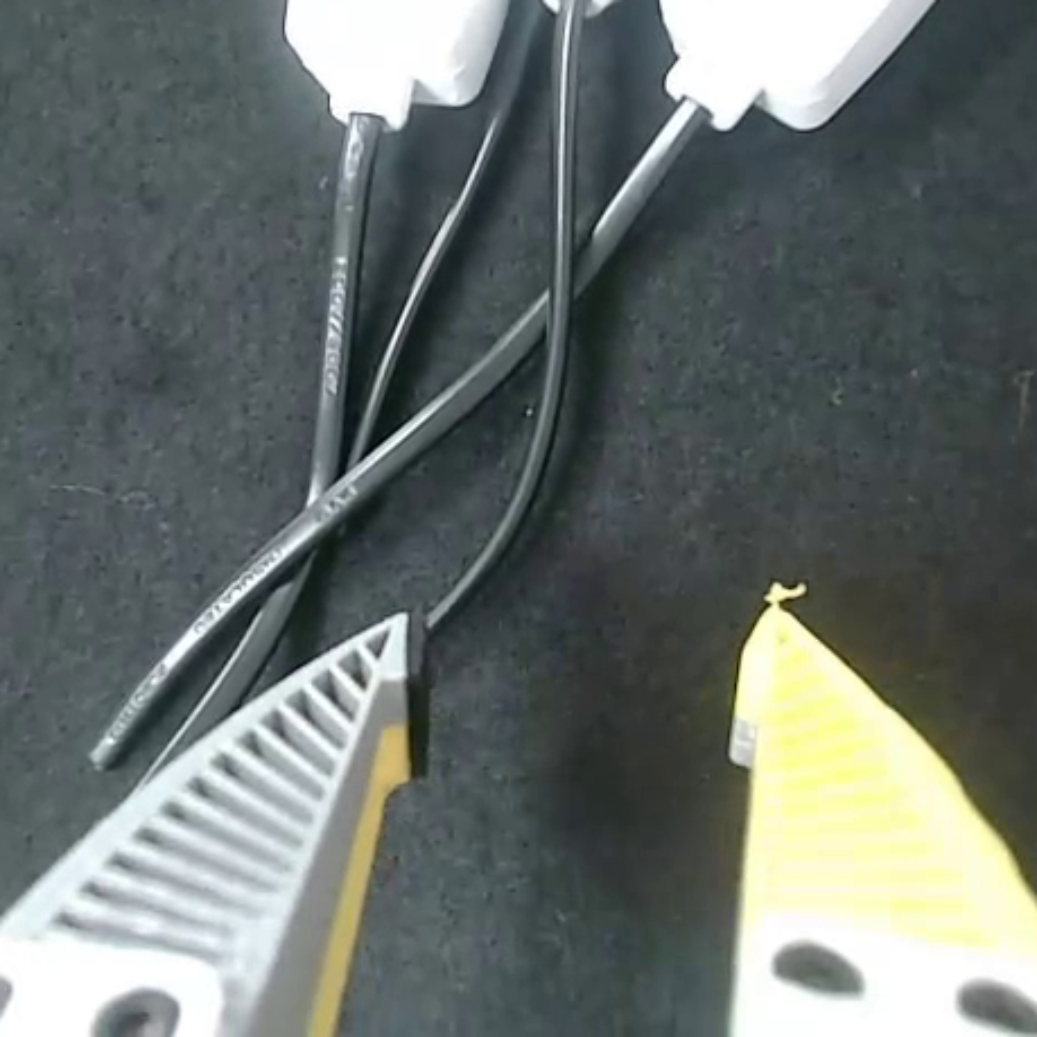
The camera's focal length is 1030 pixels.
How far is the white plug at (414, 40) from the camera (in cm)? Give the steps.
Actual span ≈ 3.2 cm
Edges: (288, 40), (498, 40)
Span in the image = 498 − 288 = 210 px
Depth = focal length × actual span / span in the image = 1030 × 3.2 / 210 = 15.7 cm
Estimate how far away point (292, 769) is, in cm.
9.9
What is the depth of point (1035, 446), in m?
0.13
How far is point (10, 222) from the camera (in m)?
0.18
